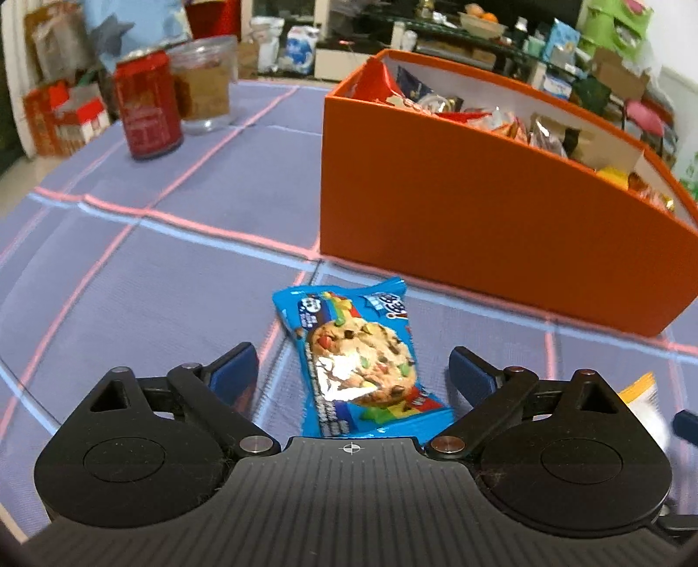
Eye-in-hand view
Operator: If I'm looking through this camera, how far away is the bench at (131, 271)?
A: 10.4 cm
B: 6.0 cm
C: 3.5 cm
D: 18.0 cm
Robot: D
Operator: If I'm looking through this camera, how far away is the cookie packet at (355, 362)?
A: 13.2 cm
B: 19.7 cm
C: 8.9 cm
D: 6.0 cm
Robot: A
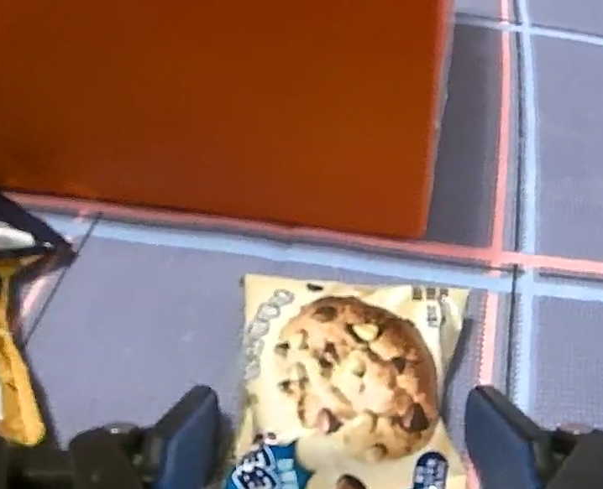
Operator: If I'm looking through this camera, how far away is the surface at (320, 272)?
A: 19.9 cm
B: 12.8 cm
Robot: A
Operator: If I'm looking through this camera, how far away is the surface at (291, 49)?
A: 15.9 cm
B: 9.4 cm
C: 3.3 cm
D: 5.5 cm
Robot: A
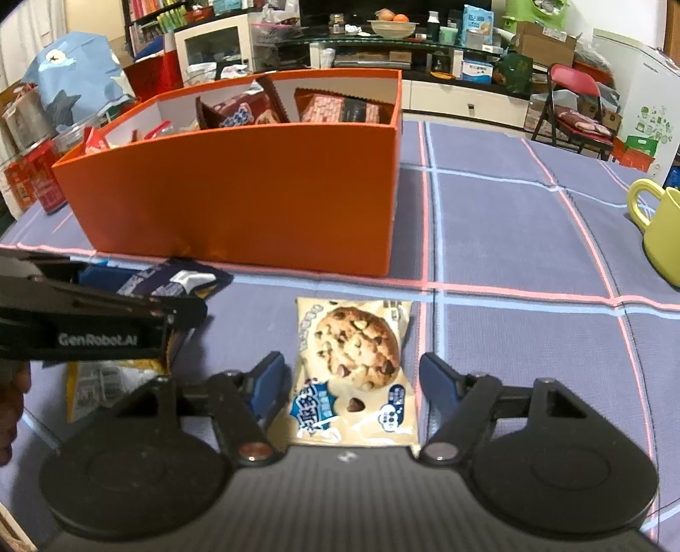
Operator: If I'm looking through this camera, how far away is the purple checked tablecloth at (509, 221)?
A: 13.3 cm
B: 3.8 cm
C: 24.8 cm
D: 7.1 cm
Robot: C
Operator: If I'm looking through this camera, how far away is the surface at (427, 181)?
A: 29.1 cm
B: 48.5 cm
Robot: A
